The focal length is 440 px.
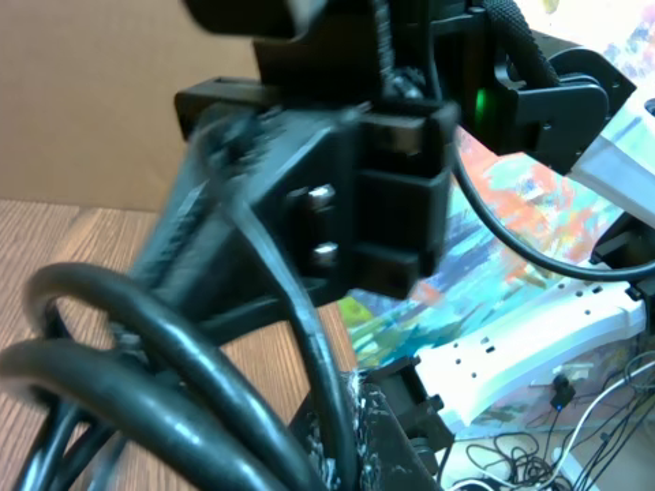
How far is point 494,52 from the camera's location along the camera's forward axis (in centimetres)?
20.4

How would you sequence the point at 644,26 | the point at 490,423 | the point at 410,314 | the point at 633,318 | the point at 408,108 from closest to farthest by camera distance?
the point at 408,108 < the point at 633,318 < the point at 644,26 < the point at 410,314 < the point at 490,423

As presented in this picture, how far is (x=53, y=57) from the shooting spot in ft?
2.21

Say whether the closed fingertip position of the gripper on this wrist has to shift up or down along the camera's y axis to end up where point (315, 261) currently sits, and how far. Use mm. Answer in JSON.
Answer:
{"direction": "up", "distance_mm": 29}

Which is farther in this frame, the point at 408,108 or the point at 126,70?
the point at 126,70

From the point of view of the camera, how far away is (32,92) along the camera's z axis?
69.3 cm

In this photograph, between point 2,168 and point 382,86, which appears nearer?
point 382,86

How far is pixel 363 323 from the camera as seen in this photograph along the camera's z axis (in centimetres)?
114.8

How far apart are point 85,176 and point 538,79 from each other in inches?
30.28

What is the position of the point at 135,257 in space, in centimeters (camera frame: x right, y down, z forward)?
(-30.4, 1.9, 72.4)

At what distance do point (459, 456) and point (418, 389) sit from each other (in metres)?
1.34

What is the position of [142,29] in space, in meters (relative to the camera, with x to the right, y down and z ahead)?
(-0.273, -0.321, 0.671)

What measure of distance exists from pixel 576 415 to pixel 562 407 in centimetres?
10.0

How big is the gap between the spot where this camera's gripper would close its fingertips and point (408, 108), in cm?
8.8

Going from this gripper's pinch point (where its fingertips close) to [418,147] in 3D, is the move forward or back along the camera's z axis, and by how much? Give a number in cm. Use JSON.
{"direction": "forward", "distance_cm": 3.5}

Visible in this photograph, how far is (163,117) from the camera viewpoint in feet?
2.46

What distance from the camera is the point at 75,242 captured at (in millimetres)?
721

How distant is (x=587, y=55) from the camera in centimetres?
21.7

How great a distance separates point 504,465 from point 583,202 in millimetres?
991

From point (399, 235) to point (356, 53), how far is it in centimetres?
5.8

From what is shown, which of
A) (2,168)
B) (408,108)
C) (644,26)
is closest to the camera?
(408,108)

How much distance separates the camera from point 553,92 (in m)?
0.20

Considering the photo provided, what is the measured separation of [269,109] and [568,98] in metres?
0.16

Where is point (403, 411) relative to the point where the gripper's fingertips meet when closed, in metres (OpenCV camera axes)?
(0.060, 0.106, 0.276)

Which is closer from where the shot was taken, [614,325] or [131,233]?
[614,325]

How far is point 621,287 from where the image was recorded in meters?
0.36

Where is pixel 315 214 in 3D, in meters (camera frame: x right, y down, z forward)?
(-0.003, -0.009, 0.127)
